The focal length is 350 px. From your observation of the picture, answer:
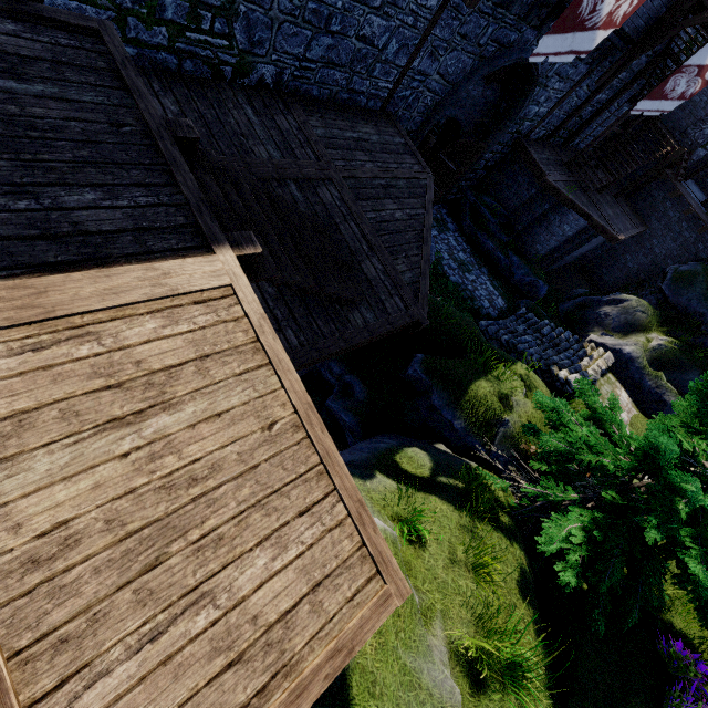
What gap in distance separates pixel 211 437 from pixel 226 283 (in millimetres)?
1298

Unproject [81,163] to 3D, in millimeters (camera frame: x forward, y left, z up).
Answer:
(2840, 2188, 1531)

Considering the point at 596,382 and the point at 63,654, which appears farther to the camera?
the point at 596,382

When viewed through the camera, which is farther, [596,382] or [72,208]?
[596,382]

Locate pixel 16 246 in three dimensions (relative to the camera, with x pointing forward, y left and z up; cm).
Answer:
(237, 226, 72)

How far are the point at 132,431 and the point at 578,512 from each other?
20.4 feet

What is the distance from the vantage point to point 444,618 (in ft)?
14.2

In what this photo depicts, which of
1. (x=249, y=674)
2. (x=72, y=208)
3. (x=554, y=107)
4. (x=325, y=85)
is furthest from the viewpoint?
(x=554, y=107)

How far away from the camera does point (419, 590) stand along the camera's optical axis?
14.7ft

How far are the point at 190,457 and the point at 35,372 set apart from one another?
1.04 meters

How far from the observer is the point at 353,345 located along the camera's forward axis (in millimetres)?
6270

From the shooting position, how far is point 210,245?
3100mm

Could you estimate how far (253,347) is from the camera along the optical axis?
2928 mm

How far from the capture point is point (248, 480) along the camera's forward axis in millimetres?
2486

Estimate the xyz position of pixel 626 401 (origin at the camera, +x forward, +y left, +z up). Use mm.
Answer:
(13320, -10261, -1769)

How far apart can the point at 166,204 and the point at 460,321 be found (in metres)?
8.28

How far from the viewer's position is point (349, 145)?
870 cm

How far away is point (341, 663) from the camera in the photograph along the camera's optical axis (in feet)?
7.49

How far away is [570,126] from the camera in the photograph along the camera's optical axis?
703 inches

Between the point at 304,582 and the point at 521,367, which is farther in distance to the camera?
the point at 521,367

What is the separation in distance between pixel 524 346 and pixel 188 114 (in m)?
12.3

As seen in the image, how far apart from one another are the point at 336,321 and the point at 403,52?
25.2 feet

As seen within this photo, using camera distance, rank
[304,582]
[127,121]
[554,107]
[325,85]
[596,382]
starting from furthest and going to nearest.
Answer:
1. [554,107]
2. [596,382]
3. [325,85]
4. [127,121]
5. [304,582]
